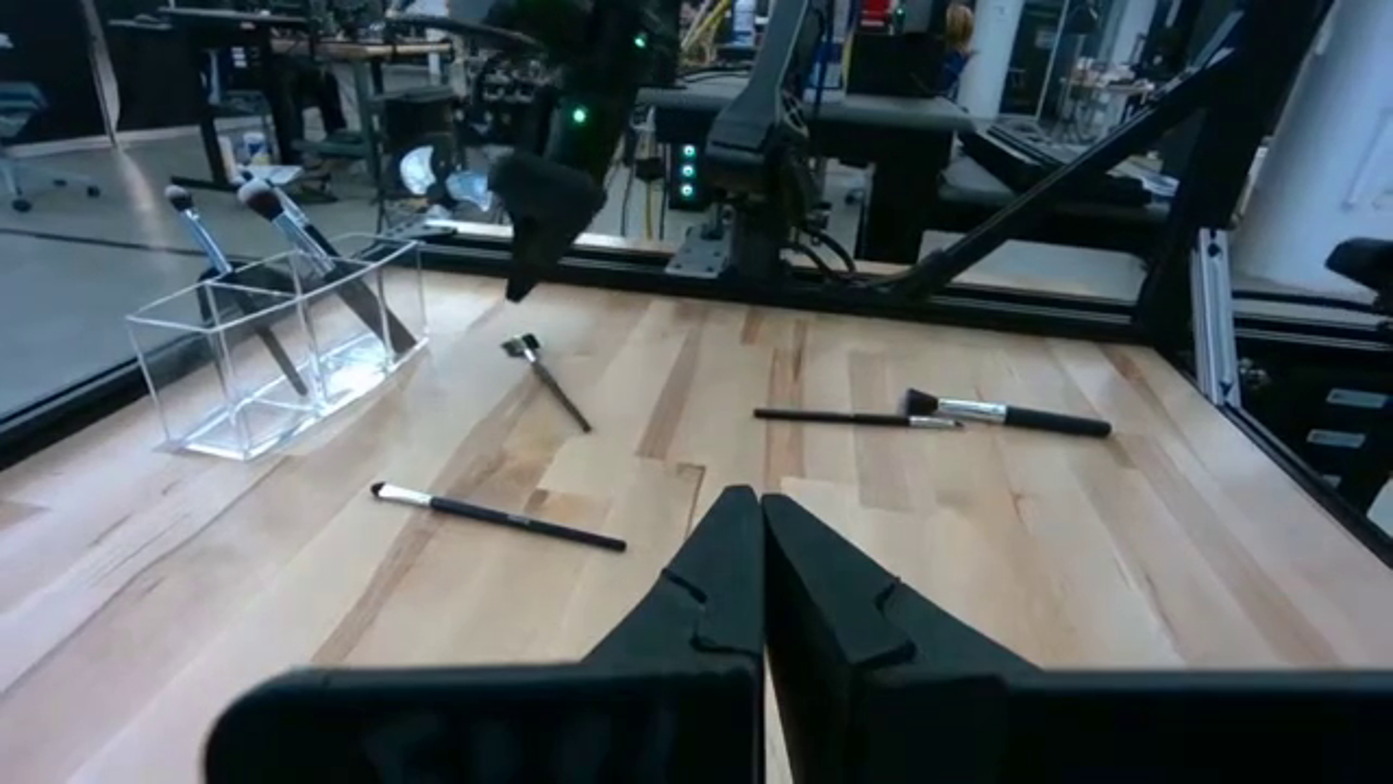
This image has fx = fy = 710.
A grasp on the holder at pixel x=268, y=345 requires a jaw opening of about 11.0 centimetres.
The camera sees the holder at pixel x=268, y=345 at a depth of 41.2 centimetres.
